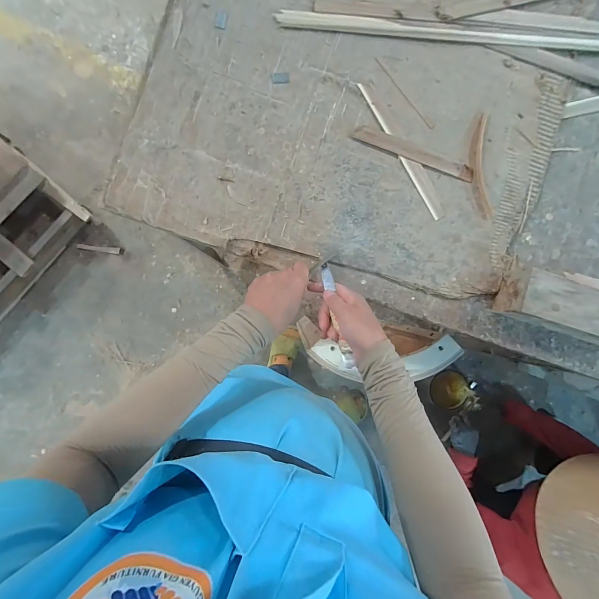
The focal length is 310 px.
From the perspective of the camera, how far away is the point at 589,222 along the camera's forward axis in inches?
19.31

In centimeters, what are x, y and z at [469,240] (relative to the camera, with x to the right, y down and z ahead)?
(26.2, -9.1, 47.2)

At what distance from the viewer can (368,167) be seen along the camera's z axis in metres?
0.47

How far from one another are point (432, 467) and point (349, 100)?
0.50 meters

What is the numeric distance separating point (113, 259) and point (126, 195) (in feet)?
3.20

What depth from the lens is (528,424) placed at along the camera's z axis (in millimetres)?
992

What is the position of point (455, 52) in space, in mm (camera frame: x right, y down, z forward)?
(241, -383, 475)

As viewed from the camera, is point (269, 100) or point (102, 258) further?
point (102, 258)

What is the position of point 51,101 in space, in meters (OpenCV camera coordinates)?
(-1.053, -0.841, 1.301)

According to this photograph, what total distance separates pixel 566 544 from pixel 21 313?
6.140 feet

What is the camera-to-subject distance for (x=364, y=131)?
46.6 centimetres

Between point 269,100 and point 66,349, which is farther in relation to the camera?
point 66,349

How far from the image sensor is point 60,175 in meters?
1.31

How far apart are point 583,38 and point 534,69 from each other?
0.331 feet

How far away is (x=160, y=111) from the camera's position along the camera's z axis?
453 mm

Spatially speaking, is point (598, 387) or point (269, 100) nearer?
point (269, 100)

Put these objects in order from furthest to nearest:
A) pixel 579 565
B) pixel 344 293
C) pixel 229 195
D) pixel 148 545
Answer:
pixel 579 565 → pixel 229 195 → pixel 344 293 → pixel 148 545

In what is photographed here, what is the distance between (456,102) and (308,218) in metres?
0.29

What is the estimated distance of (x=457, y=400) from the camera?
3.856 ft

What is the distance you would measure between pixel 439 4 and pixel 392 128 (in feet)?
0.66

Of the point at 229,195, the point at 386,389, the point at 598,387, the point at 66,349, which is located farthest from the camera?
the point at 66,349

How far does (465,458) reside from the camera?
3.082 feet

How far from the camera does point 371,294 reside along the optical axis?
47.1cm
